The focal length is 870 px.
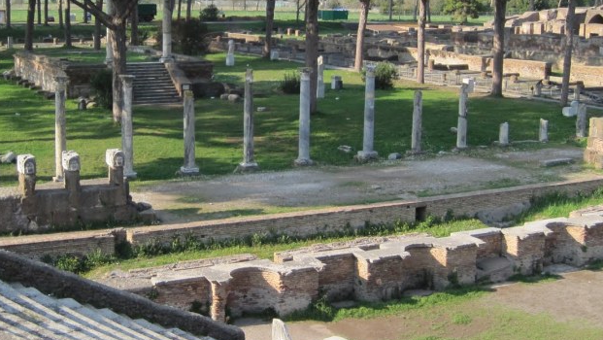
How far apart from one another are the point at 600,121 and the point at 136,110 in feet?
45.7

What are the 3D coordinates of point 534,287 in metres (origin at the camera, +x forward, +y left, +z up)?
(14.03, -3.65, -1.84)

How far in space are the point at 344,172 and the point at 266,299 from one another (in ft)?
24.3

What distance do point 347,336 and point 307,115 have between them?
8912mm

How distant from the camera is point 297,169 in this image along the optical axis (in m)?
19.7

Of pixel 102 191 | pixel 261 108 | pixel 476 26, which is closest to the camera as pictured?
pixel 102 191

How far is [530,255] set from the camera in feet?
48.3

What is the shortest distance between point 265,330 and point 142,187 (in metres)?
6.42

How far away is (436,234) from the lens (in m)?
15.9

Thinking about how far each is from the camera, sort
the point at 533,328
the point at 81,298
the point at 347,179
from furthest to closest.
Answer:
the point at 347,179, the point at 533,328, the point at 81,298

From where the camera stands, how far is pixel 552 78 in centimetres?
3735

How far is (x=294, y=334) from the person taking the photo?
11983mm

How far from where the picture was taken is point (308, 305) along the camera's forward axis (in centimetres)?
1277

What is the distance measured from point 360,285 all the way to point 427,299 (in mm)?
1023

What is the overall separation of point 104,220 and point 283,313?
156 inches

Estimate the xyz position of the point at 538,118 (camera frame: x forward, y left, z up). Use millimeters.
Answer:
(27329, -7274, 1605)

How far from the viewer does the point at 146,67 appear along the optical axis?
31069 millimetres

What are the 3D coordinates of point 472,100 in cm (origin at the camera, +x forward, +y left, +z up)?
(3081, -595, 243)

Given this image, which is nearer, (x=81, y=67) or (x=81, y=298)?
(x=81, y=298)

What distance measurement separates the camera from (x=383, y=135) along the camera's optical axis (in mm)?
23727

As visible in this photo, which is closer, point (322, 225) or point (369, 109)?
point (322, 225)

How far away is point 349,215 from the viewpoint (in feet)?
51.1

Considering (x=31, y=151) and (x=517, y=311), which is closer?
(x=517, y=311)
